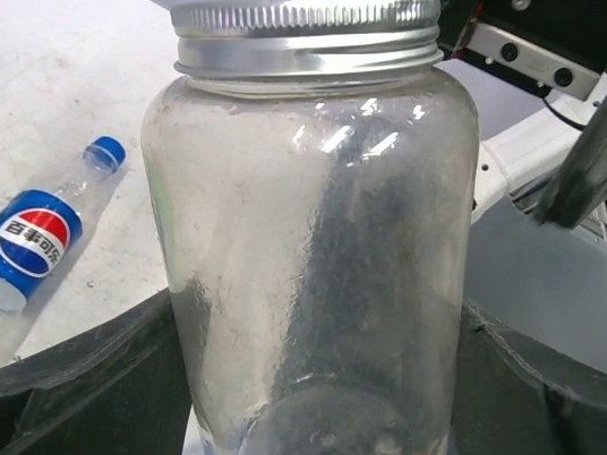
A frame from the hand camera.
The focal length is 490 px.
1. Find the real distance, not the image one, between the spot at pixel (231, 443) and the spot at pixel (472, 387).
5.5 cm
2. If you stretched a string from the spot at pixel (5, 238) straight to the spot at pixel (205, 365), how long would it be?
31.0 cm
3. How much depth separates the spot at pixel (205, 365) from the spot at pixel (5, 238)?
24.7 cm
4. whats closer to the camera the spot at pixel (84, 384) or the spot at pixel (533, 329)
the spot at pixel (84, 384)
5. From where this photo was taken, how far away is the spot at pixel (231, 443)?
11.0 cm
6. Can you tell me which is farther away, the spot at pixel (336, 172) or the spot at pixel (472, 387)?
the spot at pixel (472, 387)
7. Give the 3D distance separating the spot at pixel (533, 329) and the spot at pixel (84, 384).
66.7 cm
